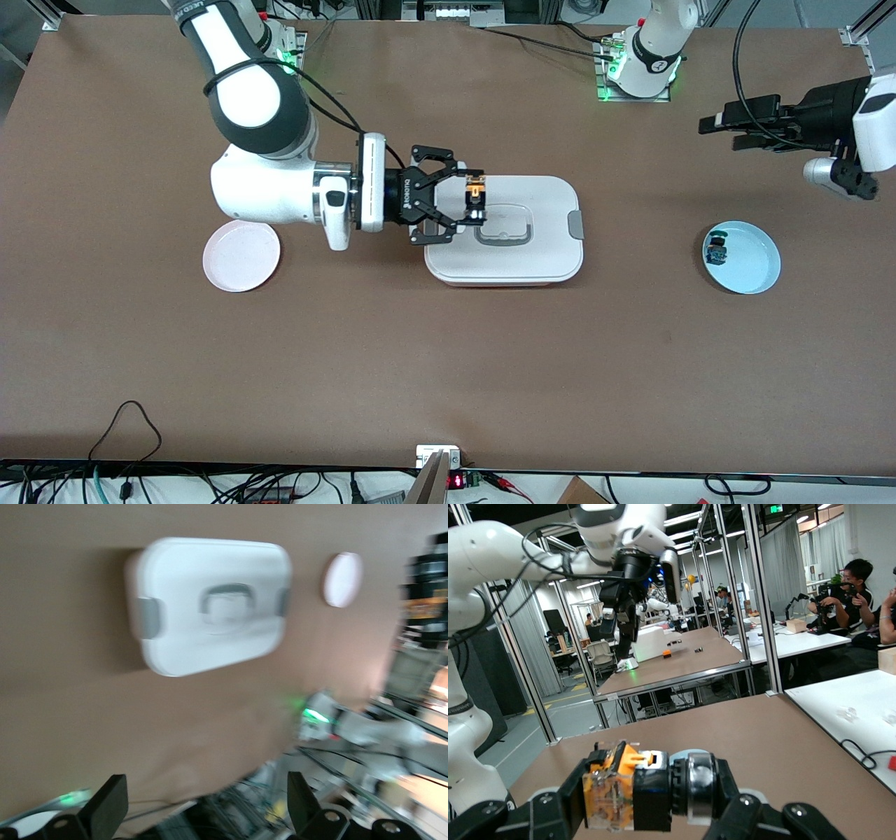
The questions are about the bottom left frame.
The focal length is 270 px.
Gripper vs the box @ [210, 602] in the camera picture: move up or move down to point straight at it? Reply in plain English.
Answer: In the gripper's camera frame, the direction toward the box @ [210, 602] is up.
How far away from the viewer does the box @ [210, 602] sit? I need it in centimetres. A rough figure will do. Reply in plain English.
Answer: In this image, the depth of the box @ [210, 602] is roughly 50 centimeters.
